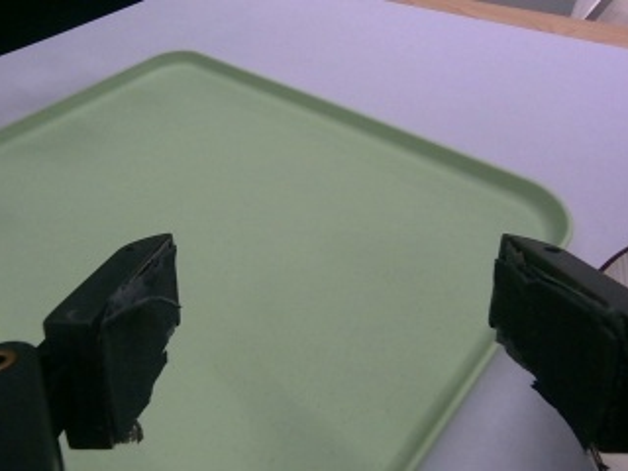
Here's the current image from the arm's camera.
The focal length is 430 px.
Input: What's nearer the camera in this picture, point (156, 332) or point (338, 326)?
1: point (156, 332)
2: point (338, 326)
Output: 1
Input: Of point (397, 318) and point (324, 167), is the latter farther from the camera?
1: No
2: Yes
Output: 2
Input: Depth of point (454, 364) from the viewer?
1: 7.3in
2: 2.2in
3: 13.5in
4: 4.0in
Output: 1
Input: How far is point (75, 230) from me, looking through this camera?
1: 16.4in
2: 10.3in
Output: 2
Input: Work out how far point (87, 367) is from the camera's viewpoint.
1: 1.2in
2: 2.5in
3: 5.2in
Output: 2
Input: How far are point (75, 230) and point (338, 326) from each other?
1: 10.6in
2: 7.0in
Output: 2
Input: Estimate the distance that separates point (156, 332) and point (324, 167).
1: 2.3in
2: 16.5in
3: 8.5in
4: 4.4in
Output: 3
